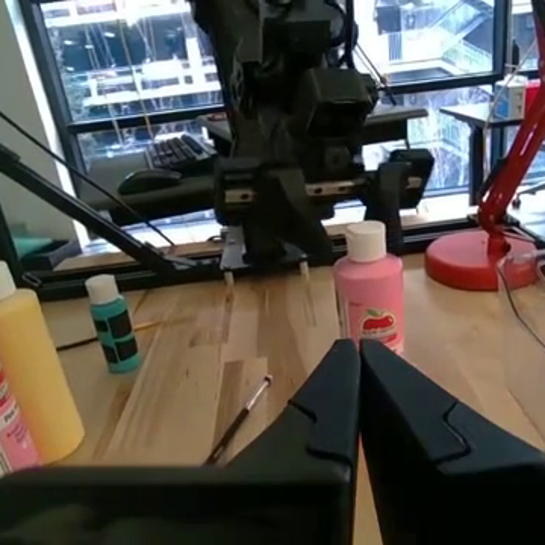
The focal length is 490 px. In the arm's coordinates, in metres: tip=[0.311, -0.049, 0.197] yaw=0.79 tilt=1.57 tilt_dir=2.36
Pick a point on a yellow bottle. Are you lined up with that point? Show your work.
Yellow bottle: pixel (6, 309)
Going straight down, the gripper lands: below the picture
Gap right in the picture ≈ -0.239 m
Gap up in the picture ≈ 0.219 m
Picture right, in the arm's axes = (cos(yaw), sin(yaw)) = (cos(0.79), sin(0.79)) = (0.704, 0.710)
Picture up, in the arm's axes = (-sin(yaw), cos(yaw)) = (-0.710, 0.704)
Move = gap right × picture right + gap up × picture up = -0.239 × (0.704, 0.710) + 0.219 × (-0.710, 0.704) = (-0.324, -0.016) m
Goal = tip + move = (0.311, -0.049) + (-0.324, -0.016) = (-0.013, -0.065) m
Distance to move = √((-0.324)² + (-0.016)²) = 0.324 m
Lined up (within 0.02 m)? 0.324 ≥ 0.02, so no
